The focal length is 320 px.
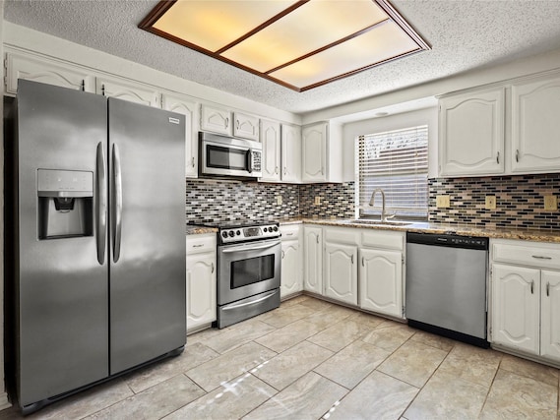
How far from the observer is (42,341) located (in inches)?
69.1

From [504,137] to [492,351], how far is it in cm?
171

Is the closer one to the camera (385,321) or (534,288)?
(534,288)

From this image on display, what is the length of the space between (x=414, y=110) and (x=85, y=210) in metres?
3.27

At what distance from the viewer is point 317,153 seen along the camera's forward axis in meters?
4.03

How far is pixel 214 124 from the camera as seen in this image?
10.4 ft

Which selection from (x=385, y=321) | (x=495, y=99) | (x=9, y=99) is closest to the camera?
(x=9, y=99)

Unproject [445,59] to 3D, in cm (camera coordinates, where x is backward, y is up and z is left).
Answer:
(-249, 118, -130)

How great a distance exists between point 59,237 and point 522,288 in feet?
10.1

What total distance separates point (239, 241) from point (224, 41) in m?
1.69

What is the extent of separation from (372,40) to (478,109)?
3.90 feet

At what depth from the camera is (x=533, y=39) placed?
2191 mm

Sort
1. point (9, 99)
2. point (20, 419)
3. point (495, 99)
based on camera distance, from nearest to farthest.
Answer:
point (20, 419), point (9, 99), point (495, 99)

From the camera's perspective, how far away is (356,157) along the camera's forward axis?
4055 millimetres

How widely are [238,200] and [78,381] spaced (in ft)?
7.60

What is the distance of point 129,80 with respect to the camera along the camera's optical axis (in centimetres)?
258

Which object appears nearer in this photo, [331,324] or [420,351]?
[420,351]

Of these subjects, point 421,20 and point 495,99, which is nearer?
point 421,20

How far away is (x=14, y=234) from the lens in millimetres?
1896

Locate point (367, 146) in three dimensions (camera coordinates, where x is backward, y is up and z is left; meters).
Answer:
(-3.99, 0.81, -1.10)

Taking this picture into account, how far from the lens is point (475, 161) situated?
8.95 ft

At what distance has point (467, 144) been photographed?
2766 mm

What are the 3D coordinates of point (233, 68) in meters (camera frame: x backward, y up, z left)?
(-2.67, 1.19, 0.39)
